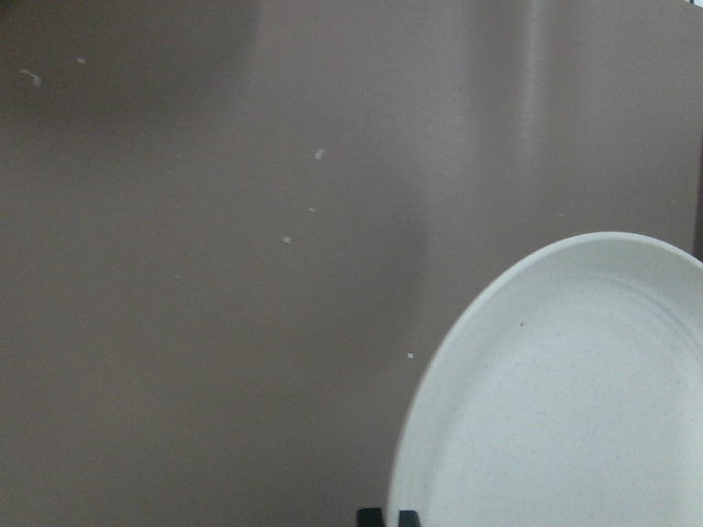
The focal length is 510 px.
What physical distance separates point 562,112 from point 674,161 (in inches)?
4.63

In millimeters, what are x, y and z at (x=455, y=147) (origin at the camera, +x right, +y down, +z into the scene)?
(73, -84, 361)

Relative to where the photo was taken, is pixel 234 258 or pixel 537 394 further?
pixel 234 258

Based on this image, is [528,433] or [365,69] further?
[365,69]

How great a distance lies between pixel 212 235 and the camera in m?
0.30

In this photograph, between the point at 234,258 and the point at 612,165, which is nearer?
the point at 234,258

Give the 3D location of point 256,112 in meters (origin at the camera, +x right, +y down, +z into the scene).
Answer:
(-0.059, -0.096, 0.318)

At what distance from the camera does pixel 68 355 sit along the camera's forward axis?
0.904ft

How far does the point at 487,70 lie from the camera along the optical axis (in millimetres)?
374

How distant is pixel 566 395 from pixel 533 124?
0.830 feet

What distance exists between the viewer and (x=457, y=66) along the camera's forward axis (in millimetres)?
366

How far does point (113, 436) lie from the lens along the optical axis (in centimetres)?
27.9

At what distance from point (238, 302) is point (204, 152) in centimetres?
9.3

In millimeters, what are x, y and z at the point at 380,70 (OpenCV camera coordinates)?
(19, -133, 347)

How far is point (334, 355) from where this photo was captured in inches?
12.73

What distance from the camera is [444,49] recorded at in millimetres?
364

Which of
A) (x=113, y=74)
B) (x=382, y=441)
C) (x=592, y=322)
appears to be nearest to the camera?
(x=592, y=322)

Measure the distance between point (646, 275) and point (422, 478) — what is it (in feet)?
0.38

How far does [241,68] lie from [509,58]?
0.20m

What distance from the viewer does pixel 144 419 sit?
0.28m

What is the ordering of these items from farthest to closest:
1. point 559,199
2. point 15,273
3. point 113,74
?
1. point 559,199
2. point 113,74
3. point 15,273

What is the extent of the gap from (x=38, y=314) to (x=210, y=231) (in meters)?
0.10

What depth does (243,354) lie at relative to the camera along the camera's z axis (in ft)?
1.00
